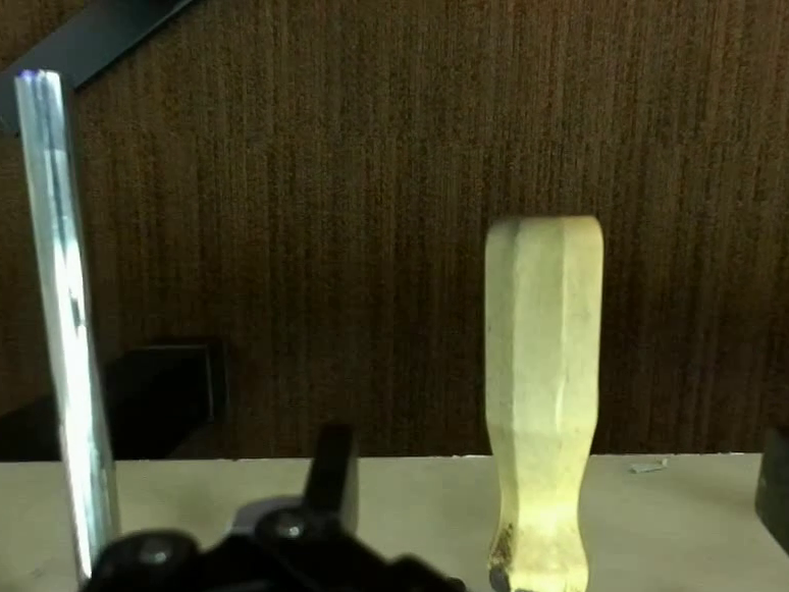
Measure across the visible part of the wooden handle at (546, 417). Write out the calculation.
Real size ≈ 3.3 cm
Edge pixels: (485, 417), (597, 417)
Apparent size = 597 - 485 = 112 px
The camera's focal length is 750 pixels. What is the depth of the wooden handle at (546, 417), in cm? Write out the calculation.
Distance = focal length * real size / apparent size = 750 * 3.3 / 112 = 22.1 cm
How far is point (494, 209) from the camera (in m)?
1.030
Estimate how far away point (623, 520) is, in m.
0.405
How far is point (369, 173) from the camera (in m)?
1.023
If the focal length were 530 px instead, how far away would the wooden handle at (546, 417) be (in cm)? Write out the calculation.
Distance = focal length * real size / apparent size = 530 * 3.3 / 112 = 15.6 cm
